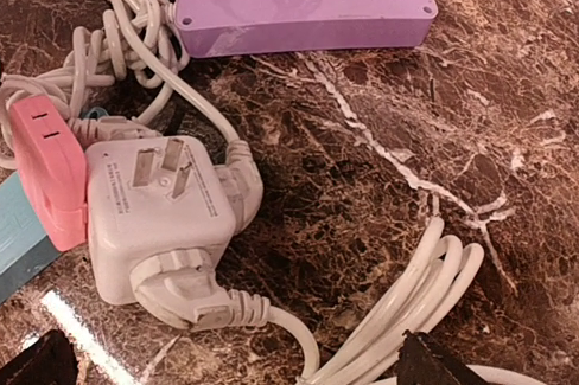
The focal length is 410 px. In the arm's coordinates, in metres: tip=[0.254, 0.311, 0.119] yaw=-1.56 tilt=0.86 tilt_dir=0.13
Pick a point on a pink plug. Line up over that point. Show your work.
Pink plug: pixel (51, 161)
Where the gripper would land: (270, 339)
Offset right in the image ≈ -0.074 m
Offset up in the image ≈ 0.065 m
Image right, in the arm's axes = (cos(yaw), sin(yaw)) = (cos(-1.56), sin(-1.56)) = (0.011, -1.000)
Image up, in the arm's axes = (-sin(yaw), cos(yaw)) = (1.000, 0.011)
Move = offset right · image right + offset up · image up = -0.074 · (0.011, -1.000) + 0.065 · (1.000, 0.011) = (0.064, 0.075) m
New position = tip + move = (0.254, 0.311) + (0.064, 0.075) = (0.318, 0.386) m
Length of the move = √(0.064² + 0.075²) = 0.099 m
Already lined up (within 0.02 m)? 0.099 ≥ 0.02, so no
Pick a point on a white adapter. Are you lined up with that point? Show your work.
White adapter: pixel (159, 199)
Where the gripper would land: (270, 339)
Offset right in the image ≈ -0.037 m
Offset up in the image ≈ 0.056 m
Image right, in the arm's axes = (cos(yaw), sin(yaw)) = (cos(-1.56), sin(-1.56)) = (0.011, -1.000)
Image up, in the arm's axes = (-sin(yaw), cos(yaw)) = (1.000, 0.011)
Move = offset right · image right + offset up · image up = -0.037 · (0.011, -1.000) + 0.056 · (1.000, 0.011) = (0.056, 0.038) m
New position = tip + move = (0.254, 0.311) + (0.056, 0.038) = (0.310, 0.349) m
Length of the move = √(0.056² + 0.038²) = 0.068 m
Lined up (within 0.02 m)? 0.068 ≥ 0.02, so no
